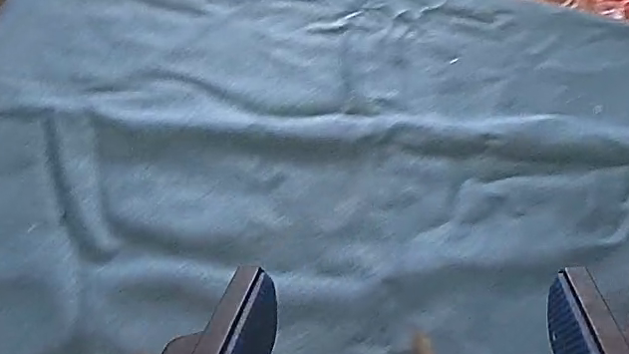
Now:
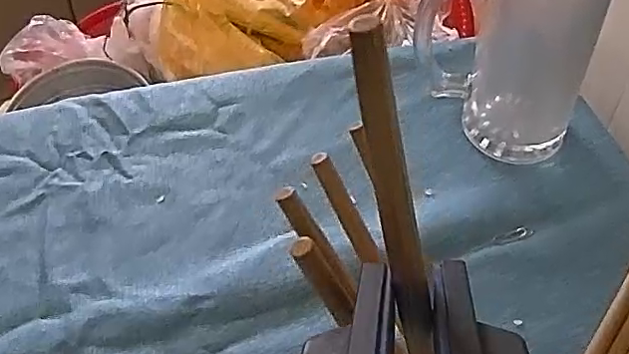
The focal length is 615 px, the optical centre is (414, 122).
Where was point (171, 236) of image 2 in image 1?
[463, 89]
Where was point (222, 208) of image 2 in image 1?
[504, 82]
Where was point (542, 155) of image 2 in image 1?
out of view
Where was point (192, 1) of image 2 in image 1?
out of view
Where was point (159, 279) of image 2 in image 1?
[455, 115]
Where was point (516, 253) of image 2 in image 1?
out of view
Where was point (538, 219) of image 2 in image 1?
out of view
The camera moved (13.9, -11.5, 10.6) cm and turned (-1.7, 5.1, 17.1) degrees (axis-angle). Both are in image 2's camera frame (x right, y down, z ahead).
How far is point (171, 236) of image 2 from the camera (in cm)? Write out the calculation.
Same point in image 1: (463, 89)
Lens distortion: too large to triangulate
Depth by eye ≈ 36.4 cm
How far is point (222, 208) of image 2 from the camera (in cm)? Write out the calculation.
Same point in image 1: (504, 82)
Lens distortion: too large to triangulate
Depth by eye ≈ 38.5 cm
